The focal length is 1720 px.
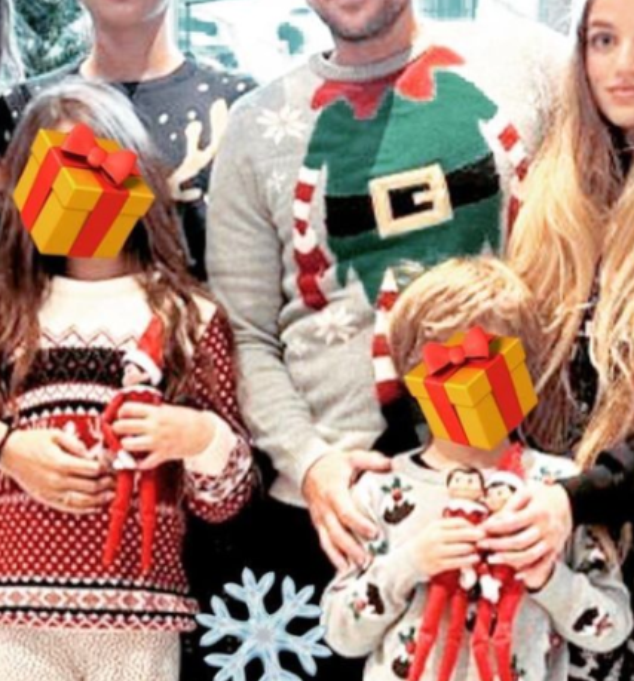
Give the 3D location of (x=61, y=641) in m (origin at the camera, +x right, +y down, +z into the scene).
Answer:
(-0.30, 0.35, 1.99)

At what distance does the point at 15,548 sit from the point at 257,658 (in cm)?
32

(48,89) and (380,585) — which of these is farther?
(48,89)

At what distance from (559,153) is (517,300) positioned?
8.9 inches

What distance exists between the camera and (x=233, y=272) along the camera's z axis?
2103mm

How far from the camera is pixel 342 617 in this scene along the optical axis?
184cm

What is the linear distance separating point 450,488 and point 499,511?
0.06 metres

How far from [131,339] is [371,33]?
458mm

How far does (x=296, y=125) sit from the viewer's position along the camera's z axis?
210 centimetres

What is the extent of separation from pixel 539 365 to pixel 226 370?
40cm

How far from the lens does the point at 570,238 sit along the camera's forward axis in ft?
6.32

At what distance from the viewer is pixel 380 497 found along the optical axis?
6.09 feet

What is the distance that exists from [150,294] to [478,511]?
0.52 m

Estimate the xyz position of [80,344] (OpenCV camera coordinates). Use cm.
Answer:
(-28, 1, 204)

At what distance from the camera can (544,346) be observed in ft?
6.26

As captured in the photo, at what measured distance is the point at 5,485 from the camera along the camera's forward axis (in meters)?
2.04

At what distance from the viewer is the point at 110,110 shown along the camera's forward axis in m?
2.06

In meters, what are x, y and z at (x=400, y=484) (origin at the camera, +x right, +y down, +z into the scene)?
(0.09, 0.15, 1.85)

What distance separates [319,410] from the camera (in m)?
2.07
